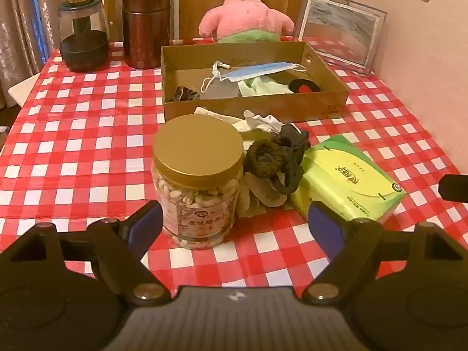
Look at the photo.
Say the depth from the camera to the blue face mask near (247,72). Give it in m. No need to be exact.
Looks like 0.57 m.
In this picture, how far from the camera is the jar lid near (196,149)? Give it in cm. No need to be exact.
29 cm.
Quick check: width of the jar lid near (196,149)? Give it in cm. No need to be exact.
Looks like 9 cm.
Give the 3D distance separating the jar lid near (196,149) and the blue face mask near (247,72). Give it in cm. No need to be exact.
About 32 cm, straight-line.
